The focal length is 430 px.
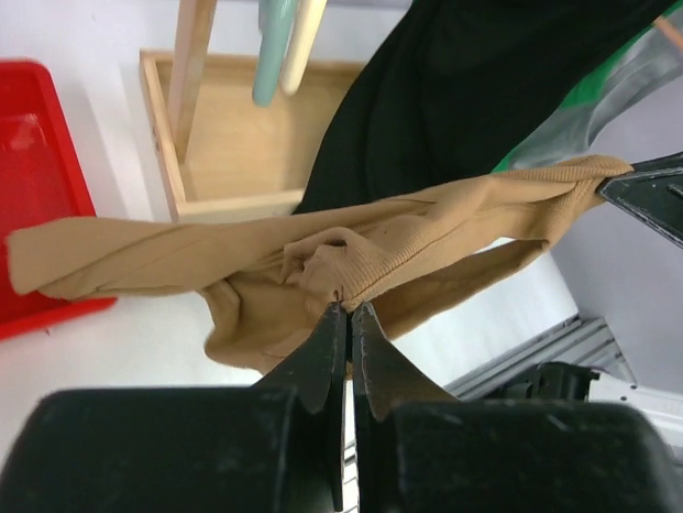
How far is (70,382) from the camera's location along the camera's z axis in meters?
0.452

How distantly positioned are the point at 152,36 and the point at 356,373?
2.316 feet

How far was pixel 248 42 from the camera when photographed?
70.3 cm

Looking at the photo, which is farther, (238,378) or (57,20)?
(57,20)

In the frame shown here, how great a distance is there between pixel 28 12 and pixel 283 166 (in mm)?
384

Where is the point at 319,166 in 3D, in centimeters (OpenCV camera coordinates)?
(-3.0, -12.4, 59.6)

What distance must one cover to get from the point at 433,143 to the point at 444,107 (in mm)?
55

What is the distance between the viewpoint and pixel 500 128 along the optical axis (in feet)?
1.756

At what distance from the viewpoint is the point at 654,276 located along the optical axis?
2.387 feet

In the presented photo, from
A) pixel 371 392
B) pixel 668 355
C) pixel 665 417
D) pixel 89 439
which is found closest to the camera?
pixel 89 439

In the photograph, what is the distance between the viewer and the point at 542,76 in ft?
1.574

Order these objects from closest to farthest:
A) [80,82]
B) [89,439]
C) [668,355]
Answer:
[89,439] < [80,82] < [668,355]

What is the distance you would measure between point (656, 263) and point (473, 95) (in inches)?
18.57

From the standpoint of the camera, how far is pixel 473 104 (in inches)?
21.05

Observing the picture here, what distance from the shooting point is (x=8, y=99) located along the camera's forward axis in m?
0.485

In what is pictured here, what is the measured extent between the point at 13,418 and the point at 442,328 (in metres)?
0.542

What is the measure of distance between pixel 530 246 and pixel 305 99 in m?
0.554

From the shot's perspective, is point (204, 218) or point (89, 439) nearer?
point (89, 439)

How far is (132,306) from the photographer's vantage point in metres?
0.501

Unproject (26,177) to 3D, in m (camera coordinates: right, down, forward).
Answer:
(-0.364, -0.091, 0.498)

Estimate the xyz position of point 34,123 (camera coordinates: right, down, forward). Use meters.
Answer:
(-0.370, -0.160, 0.518)

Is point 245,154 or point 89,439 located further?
point 245,154

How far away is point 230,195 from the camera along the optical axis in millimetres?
594
